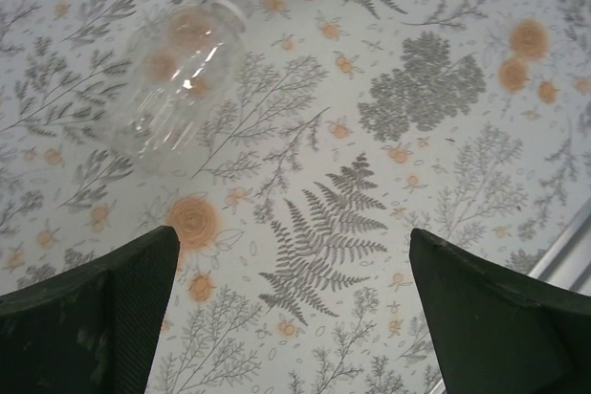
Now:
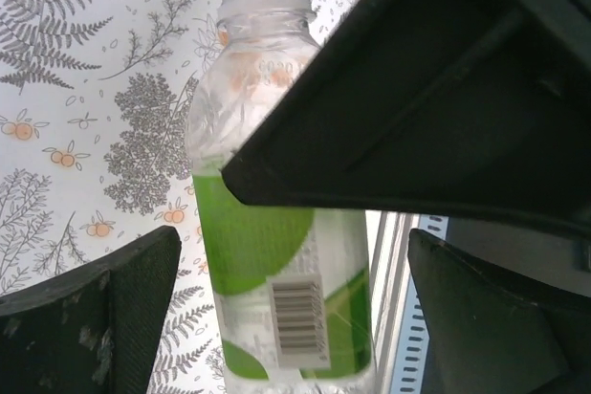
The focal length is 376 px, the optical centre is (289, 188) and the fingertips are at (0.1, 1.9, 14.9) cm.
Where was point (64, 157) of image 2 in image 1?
[345, 64]
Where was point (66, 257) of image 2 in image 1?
[304, 137]
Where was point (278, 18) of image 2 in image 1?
out of view
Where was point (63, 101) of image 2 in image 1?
[367, 25]
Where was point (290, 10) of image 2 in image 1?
out of view
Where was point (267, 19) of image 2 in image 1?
out of view
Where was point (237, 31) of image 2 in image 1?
out of view
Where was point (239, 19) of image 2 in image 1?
out of view
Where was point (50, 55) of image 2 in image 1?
out of view
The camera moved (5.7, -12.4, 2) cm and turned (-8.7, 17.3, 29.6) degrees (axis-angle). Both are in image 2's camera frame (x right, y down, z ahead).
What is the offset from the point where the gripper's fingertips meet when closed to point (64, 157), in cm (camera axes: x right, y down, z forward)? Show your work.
Match in image 1: (345, 64)
Lens distortion: small
Corrected for the turn = (345, 64) rotated by (8.7, -17.3, -29.6) degrees = (144, 12)
Disparity in y = 12 - 157 = -145 px
Pixels from centre = 12 - 188 = -176 px
Depth = (focal length * move down - pixels from centre * move ahead) / disparity = (376 * (-12.4) - (-176) * 2) / (-145) = (-4662.4 - (-352)) / (-145) = -4310.4 / (-145) = 29.7 cm
Right of the camera = (x - centre x) * depth / focal length = (64 - 289) * 29.7 / 376 = -17.8 cm
Down from the camera = (y - centre y) * depth / focal length = (157 - 188) * 29.7 / 376 = -2.4 cm
From the fingertips = (right, down, depth) - fingertips = (-17.8, -2.4, 29.7) - (0.1, 1.9, 14.9) = (-17.9, -4.3, 14.8) cm
If I closed now, would that point be between the fingertips? no
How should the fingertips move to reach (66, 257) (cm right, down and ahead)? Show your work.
Match in image 1: (304, 137)
Lens distortion: small
Corrected for the turn = (304, 137) rotated by (8.7, -17.3, -29.6) degrees = (146, 105)
Disparity in y = 105 - 257 = -152 px
Pixels from centre = 105 - 188 = -83 px
Depth = (focal length * move down - pixels from centre * move ahead) / disparity = (376 * (-12.4) - (-83) * 2) / (-152) = (-4662.4 - (-166)) / (-152) = -4496.4 / (-152) = 29.6 cm
Right of the camera: about -17.8 cm
Down from the camera: about 5.5 cm
From the fingertips = (right, down, depth) - fingertips = (-17.8, 5.5, 29.6) - (0.1, 1.9, 14.9) = (-17.9, 3.6, 14.7) cm
If I closed now, would that point be between the fingertips? no
